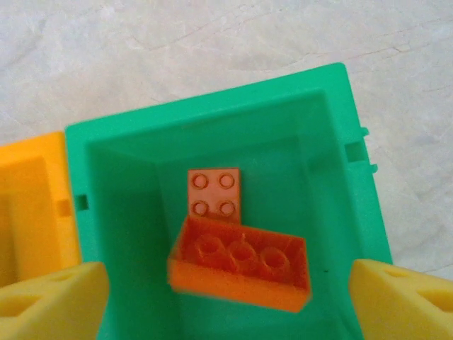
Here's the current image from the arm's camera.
forward distance from the jaw tips along the gripper's axis to the green bin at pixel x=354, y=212: 17mm
lateral correction for the green bin: right
the small orange lego lateral position vs fingertips: 7mm to the left
EE vertical move in image to aim at the green bin: up
